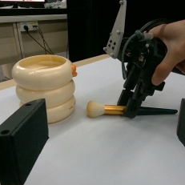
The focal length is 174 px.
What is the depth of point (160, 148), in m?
0.263
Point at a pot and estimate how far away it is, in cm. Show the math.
Location: (46, 91)
Edges: (16, 88), (74, 88)
Apparent size = 74 - 16 = 58 px
Real size ~ 9.6 cm
Distance = focal length * real size / apparent size = 174 * 9.6 / 58 = 28.8 cm
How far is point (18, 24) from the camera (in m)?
0.956
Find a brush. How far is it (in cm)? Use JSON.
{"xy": [106, 109], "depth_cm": 32.0}
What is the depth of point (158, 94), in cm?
42.4
